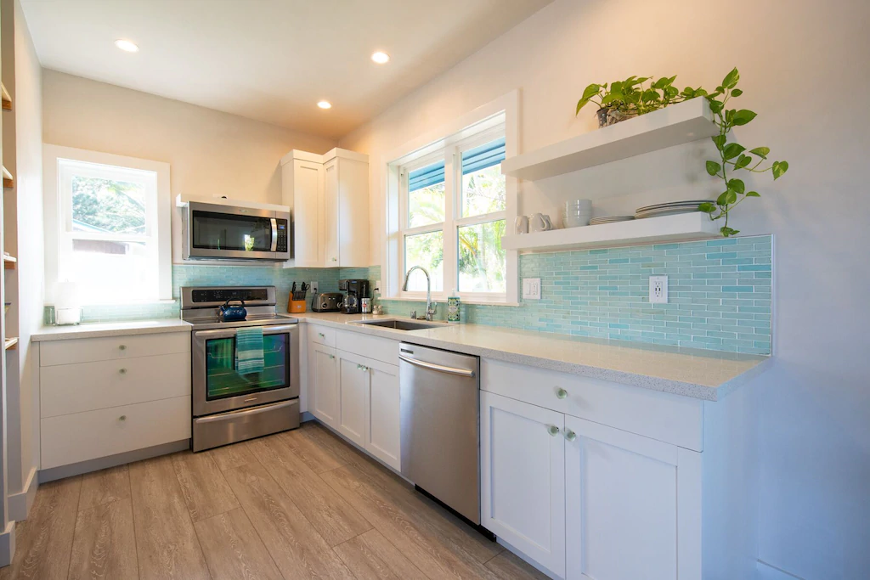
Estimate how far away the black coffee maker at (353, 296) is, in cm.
354.1
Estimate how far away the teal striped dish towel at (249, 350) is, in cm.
287.5
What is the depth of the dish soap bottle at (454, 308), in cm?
262.3
